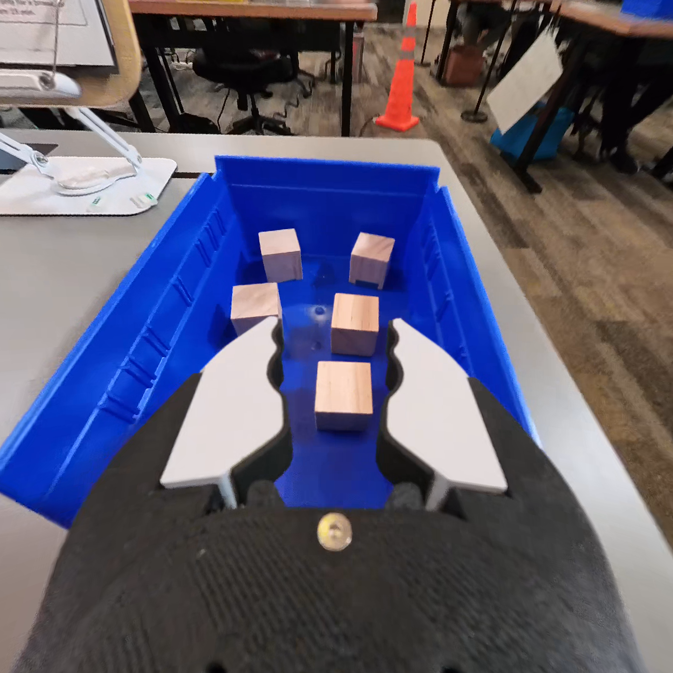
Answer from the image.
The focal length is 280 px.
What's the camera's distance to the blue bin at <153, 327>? 7.2 inches.
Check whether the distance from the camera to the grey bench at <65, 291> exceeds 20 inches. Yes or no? No.
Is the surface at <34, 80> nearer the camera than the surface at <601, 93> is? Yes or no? Yes.
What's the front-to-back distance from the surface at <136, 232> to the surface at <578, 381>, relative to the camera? 27.5 inches.
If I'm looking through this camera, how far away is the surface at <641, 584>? 6.7 inches.
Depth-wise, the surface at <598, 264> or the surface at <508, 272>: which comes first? The surface at <508, 272>.
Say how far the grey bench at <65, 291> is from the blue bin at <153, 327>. 8.1 inches.
